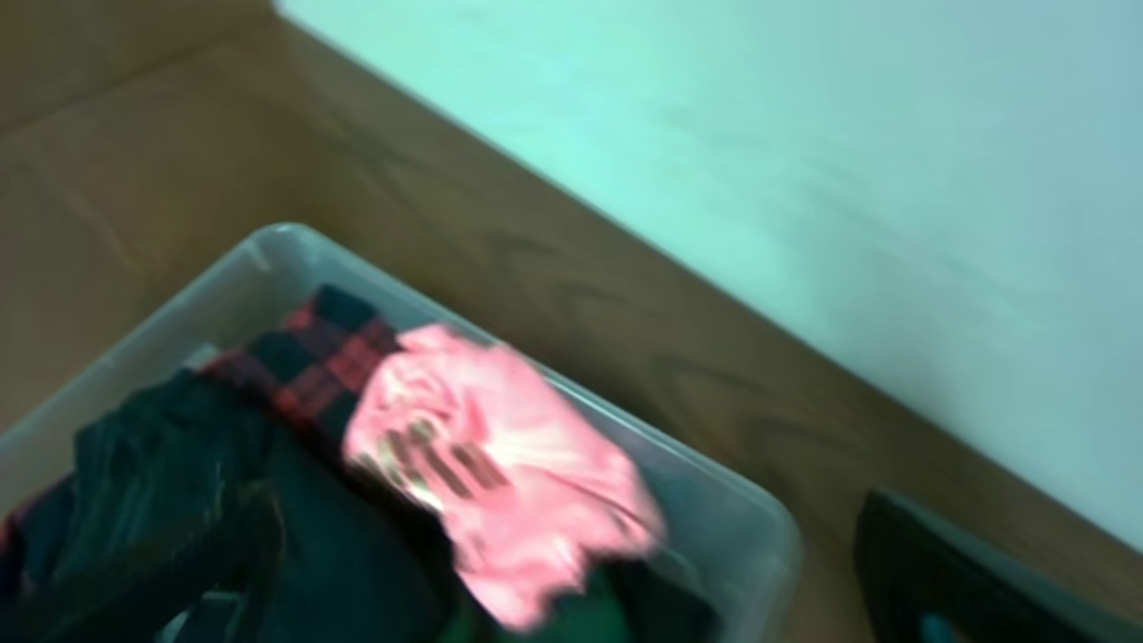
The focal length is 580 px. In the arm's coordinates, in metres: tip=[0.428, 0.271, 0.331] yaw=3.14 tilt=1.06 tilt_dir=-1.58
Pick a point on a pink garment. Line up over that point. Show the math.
Pink garment: pixel (470, 434)
Where the gripper would land: below the image
Offset right in the image ≈ -0.055 m
Offset up in the image ≈ 0.118 m
Image right, in the arm's axes = (cos(yaw), sin(yaw)) = (cos(3.14), sin(3.14)) = (-1.000, 0.002)
Image up, in the arm's axes = (-sin(yaw), cos(yaw)) = (-0.002, -1.000)
Move = offset right × image right + offset up × image up = -0.055 × (-1.000, 0.002) + 0.118 × (-0.002, -1.000) = (0.055, -0.118) m
Target = tip + move = (0.428, 0.271) + (0.055, -0.118) = (0.483, 0.153) m
Distance to move = √(0.055² + (-0.118)²) = 0.130 m
Already lined up (within 0.02 m)? 0.130 ≥ 0.02, so no
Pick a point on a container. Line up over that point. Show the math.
Container: pixel (733, 552)
Where the gripper would land: below the image
Offset right in the image ≈ 0.099 m
Offset up in the image ≈ 0.060 m
Image right, in the arm's axes = (cos(yaw), sin(yaw)) = (cos(3.14), sin(3.14)) = (-1.000, 0.002)
Image up, in the arm's axes = (-sin(yaw), cos(yaw)) = (-0.002, -1.000)
Move = offset right × image right + offset up × image up = 0.099 × (-1.000, 0.002) + 0.060 × (-0.002, -1.000) = (-0.099, -0.060) m
Target = tip + move = (0.428, 0.271) + (-0.099, -0.060) = (0.329, 0.211) m
Distance to move = √((-0.099)² + (-0.060)²) = 0.116 m
Already lined up (within 0.02 m)? 0.116 ≥ 0.02, so no
